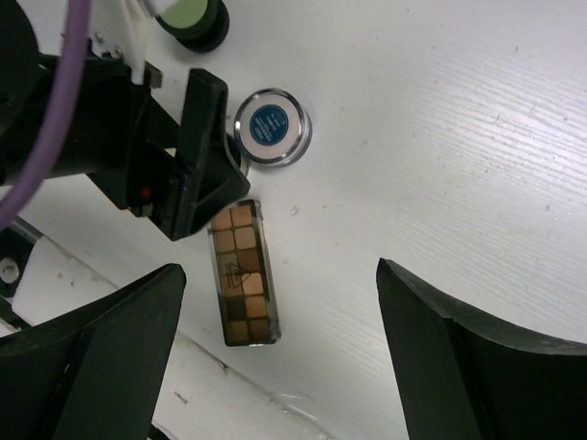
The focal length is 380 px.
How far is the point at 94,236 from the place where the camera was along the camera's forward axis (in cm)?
39.9

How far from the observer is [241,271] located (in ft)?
1.128

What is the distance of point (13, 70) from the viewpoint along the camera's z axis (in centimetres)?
11.8

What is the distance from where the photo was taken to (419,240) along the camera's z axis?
304 millimetres

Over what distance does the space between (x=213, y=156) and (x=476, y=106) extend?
0.203 metres

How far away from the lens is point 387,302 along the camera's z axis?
0.443ft

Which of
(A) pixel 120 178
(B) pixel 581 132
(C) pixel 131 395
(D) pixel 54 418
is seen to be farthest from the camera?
(B) pixel 581 132

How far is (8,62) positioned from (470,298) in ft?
1.007

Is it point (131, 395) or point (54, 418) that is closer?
point (54, 418)

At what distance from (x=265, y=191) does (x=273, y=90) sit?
86mm

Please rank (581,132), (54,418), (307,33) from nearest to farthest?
(54,418)
(581,132)
(307,33)

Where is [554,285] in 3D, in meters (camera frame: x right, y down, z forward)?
(0.191, 0.048, 0.276)

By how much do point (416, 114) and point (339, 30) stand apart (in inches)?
3.86

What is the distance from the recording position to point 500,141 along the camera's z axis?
0.286m

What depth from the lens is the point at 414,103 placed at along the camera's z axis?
0.304 metres

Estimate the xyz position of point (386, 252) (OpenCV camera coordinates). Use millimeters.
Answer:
(76, 27, 312)

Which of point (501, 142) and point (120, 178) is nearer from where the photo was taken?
point (120, 178)

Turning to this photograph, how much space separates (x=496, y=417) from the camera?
0.063m

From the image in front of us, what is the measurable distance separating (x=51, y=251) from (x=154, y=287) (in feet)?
1.219

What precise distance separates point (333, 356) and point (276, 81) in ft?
0.807

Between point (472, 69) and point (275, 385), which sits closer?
point (472, 69)

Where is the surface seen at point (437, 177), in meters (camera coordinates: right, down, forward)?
(0.113, -0.033, 0.299)

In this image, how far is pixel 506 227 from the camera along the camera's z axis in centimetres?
28.5
